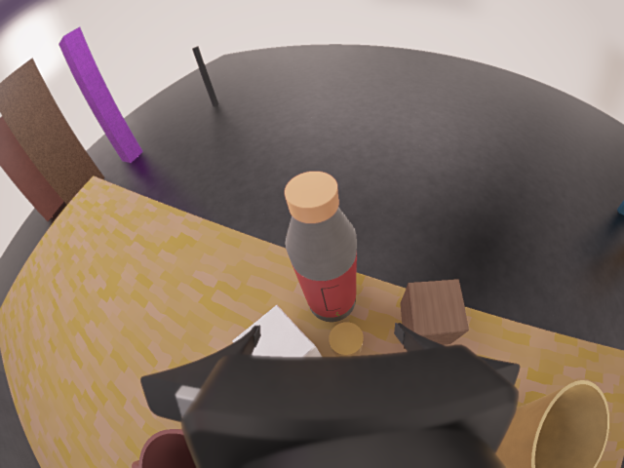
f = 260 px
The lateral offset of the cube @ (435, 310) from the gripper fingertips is 10 cm to the right.
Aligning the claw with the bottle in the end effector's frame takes 0 cm to the left and 4 cm up.
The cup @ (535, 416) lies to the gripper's right.
